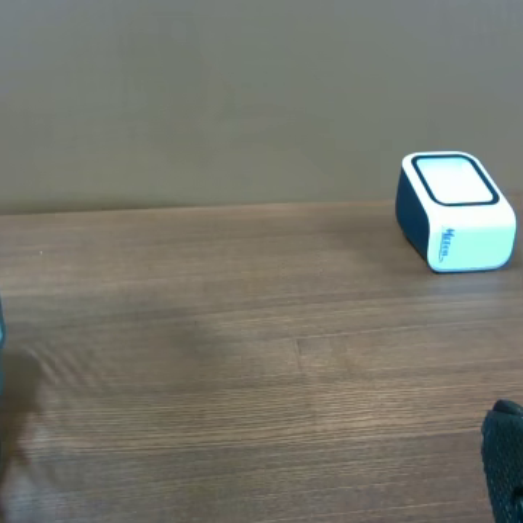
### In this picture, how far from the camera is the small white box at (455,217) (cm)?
Approx. 45 centimetres

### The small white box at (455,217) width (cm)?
Approx. 12 centimetres

